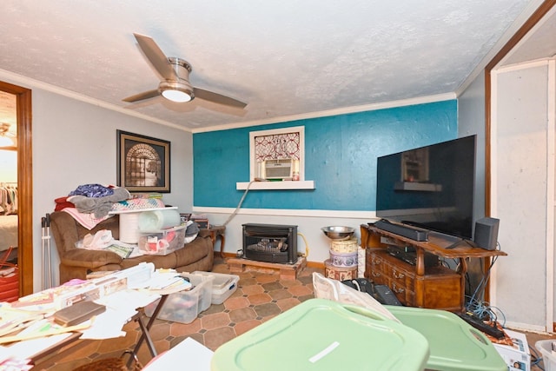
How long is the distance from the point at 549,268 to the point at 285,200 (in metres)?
2.77

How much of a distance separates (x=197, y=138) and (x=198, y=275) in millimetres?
2710

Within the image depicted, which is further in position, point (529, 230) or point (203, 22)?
point (529, 230)

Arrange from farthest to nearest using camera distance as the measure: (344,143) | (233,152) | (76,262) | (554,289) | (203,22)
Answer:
(233,152), (344,143), (76,262), (554,289), (203,22)

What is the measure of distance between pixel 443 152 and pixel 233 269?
2885 millimetres

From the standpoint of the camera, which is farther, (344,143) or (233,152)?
(233,152)

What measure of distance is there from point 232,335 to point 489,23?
2.94 metres

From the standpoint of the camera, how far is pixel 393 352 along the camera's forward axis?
592mm

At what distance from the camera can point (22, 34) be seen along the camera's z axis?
164 cm

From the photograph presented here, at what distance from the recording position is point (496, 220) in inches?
62.3

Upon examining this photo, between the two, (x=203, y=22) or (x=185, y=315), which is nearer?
(x=203, y=22)

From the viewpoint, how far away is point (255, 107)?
3.14 metres

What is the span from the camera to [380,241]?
109 inches

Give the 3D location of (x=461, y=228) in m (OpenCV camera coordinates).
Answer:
(1.37, 0.32, 1.72)

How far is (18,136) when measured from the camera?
2.29m

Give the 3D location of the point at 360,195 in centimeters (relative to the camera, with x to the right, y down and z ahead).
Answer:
(116, 15, 322)

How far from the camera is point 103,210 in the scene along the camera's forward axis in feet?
8.39

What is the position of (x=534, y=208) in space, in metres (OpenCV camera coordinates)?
(2.05, 0.19, 1.84)

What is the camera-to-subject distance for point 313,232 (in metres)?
3.46

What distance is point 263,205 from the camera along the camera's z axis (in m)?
3.79

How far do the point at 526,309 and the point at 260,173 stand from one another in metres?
3.28

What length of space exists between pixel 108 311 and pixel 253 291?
181cm

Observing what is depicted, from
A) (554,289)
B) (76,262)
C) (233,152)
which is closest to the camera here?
(554,289)
